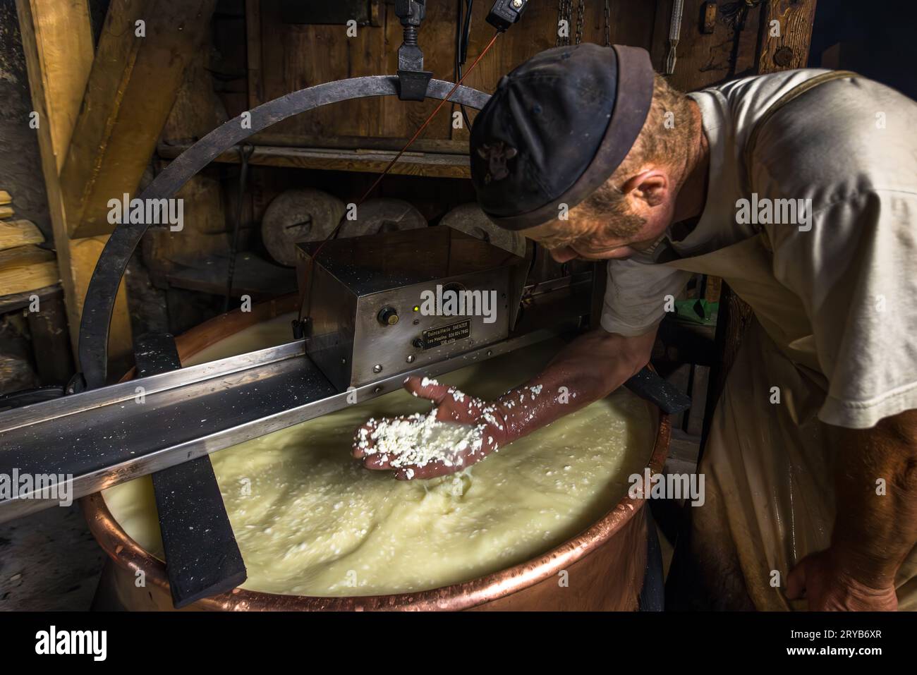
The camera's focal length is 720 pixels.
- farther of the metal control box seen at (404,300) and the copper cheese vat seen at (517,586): The metal control box.
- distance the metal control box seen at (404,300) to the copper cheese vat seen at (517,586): 0.494m.
